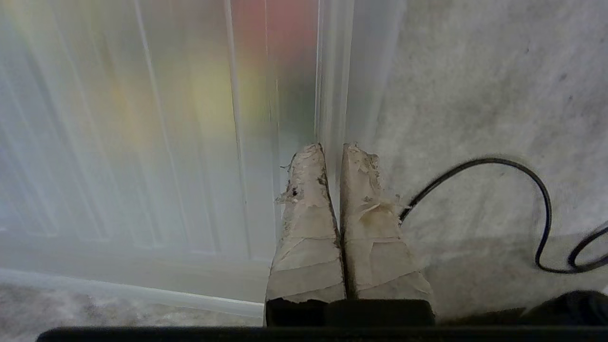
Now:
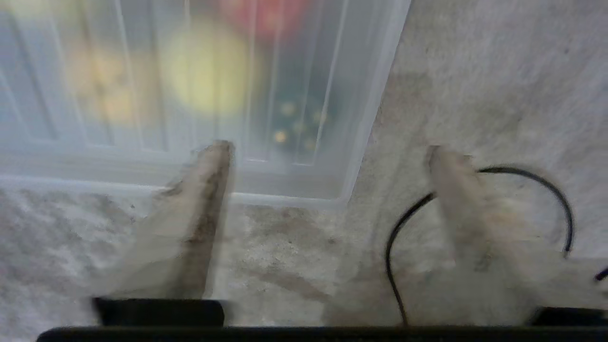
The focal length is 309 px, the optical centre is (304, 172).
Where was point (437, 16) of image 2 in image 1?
[417, 27]
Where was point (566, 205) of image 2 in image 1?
[542, 187]
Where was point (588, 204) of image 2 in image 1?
[559, 184]
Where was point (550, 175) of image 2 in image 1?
[525, 162]
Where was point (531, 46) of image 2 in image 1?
[497, 49]
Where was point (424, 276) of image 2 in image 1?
[424, 270]
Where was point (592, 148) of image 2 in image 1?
[556, 134]
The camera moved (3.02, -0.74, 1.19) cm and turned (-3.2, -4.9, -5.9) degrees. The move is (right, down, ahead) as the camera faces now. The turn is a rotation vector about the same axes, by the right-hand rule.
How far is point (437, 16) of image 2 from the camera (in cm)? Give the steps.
Match in image 1: (417, 27)
Lens distortion: small
Without the rotation = (417, 27) rotated by (3.2, 4.9, 5.9) degrees = (468, 14)
Shift in x = 468 - 437 = 31 px
Pixels from centre = 468 - 304 = 164 px
Depth = (focal length * move right - pixels from centre * move ahead) / shift = (309 * 3.02 - 164 * 1.19) / 31 = (933.18 - 195.16) / 31 = 738.02 / 31 = 23.8 cm
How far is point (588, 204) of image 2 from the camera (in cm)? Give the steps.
Match in image 1: (559, 184)
Lens distortion: small
Without the rotation = (559, 184) rotated by (3.2, 4.9, 5.9) degrees = (604, 197)
Shift in x = 604 - 588 = 16 px
Pixels from centre = 604 - 304 = 300 px
Depth = (focal length * move right - pixels from centre * move ahead) / shift = (309 * 3.02 - 300 * 1.19) / 16 = (933.18 - 357) / 16 = 576.18 / 16 = 36.0 cm
